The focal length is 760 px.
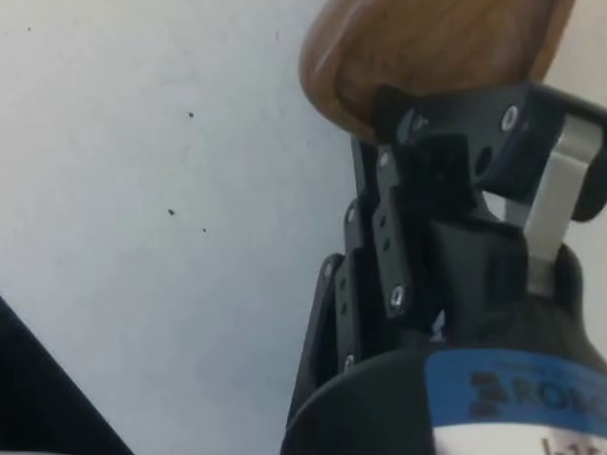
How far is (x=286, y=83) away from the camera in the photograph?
0.32 m

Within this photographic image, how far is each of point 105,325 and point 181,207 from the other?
0.12 meters

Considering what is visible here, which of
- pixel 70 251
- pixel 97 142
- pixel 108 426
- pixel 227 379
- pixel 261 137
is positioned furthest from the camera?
pixel 108 426

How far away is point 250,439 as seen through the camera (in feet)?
1.63

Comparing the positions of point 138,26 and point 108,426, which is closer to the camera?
point 138,26

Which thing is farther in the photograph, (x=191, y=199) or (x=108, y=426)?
(x=108, y=426)

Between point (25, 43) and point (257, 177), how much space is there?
0.12 m

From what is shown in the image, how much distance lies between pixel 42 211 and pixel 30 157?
3.5 centimetres

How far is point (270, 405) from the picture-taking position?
46.9 centimetres

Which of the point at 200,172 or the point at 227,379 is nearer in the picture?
the point at 200,172

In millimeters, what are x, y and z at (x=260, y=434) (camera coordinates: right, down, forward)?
(-28, 134, 492)

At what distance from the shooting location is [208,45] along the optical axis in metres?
0.32

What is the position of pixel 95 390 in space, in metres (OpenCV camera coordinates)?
(-0.138, 0.108, 0.505)

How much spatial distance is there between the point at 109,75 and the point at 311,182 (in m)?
0.10

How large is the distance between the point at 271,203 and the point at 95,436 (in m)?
0.30

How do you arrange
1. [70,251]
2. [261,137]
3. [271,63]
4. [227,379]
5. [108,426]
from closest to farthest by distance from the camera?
[271,63]
[261,137]
[70,251]
[227,379]
[108,426]

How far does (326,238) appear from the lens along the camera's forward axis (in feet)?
1.21

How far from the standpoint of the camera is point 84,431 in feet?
1.89

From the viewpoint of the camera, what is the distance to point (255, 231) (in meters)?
0.38

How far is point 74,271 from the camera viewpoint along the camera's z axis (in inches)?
17.01

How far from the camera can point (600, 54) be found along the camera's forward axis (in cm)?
28.1

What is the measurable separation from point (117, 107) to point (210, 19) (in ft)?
0.23

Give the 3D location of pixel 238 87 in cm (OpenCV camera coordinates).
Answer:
(-2.8, -6.0, 32.7)
